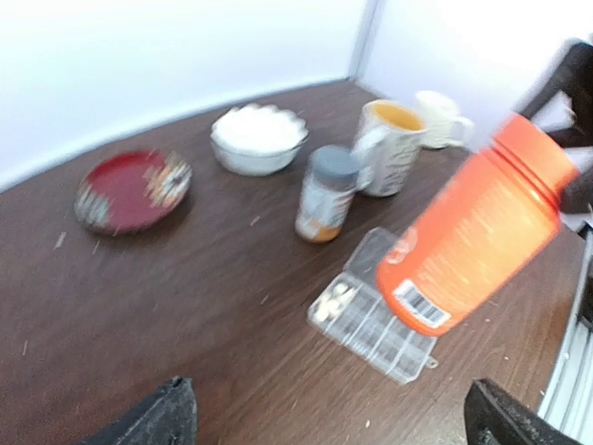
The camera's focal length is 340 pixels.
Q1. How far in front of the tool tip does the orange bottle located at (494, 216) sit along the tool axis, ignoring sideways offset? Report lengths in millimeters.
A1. 56 millimeters

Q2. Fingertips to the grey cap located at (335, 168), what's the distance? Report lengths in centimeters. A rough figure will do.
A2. 27 centimeters

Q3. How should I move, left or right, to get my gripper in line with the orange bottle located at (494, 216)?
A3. right

